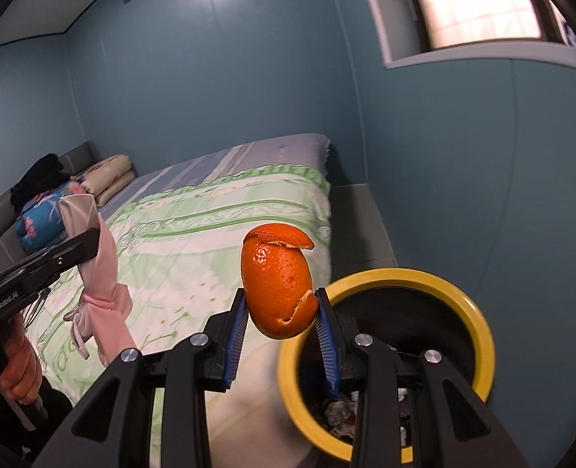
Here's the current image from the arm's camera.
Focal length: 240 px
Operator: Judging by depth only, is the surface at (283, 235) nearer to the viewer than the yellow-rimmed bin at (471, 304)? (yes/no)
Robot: Yes.
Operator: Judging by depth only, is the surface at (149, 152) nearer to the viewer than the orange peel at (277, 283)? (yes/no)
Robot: No.
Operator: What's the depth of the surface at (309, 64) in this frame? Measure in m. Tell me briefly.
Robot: The camera sees the surface at (309, 64) at a depth of 1.328 m.
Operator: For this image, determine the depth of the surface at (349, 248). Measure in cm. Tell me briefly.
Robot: Looking through the camera, the surface at (349, 248) is about 124.4 cm away.
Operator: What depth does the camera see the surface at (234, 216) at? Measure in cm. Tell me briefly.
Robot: The surface at (234, 216) appears at a camera distance of 62.8 cm.
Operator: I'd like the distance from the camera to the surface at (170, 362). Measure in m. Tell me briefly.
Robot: The z-distance from the camera to the surface at (170, 362) is 0.065 m.
